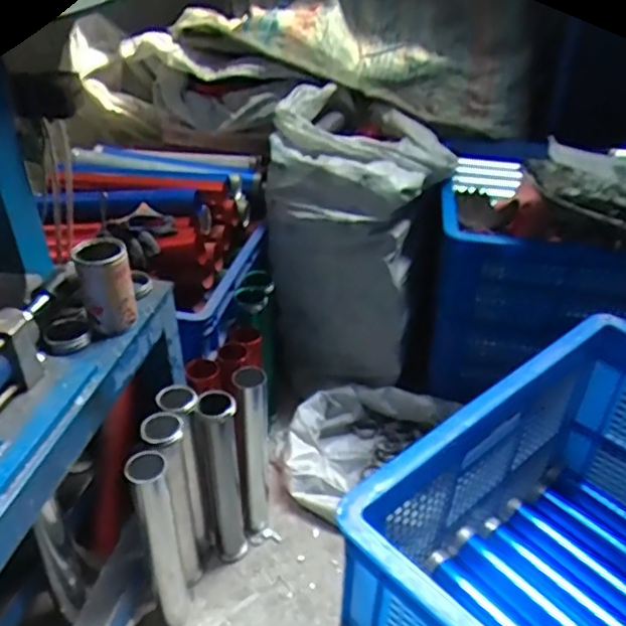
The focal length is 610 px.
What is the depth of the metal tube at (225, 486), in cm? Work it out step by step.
Opposite edges: (214, 390), (229, 562)
Real size: about 29.1 cm
Size in pixels = sqrt((229 - 214)^2 + (562 - 390)^2) = 173 px
Depth = focal length * real size / size in pixels = 610 * 29.1 / 173 = 102.6 cm
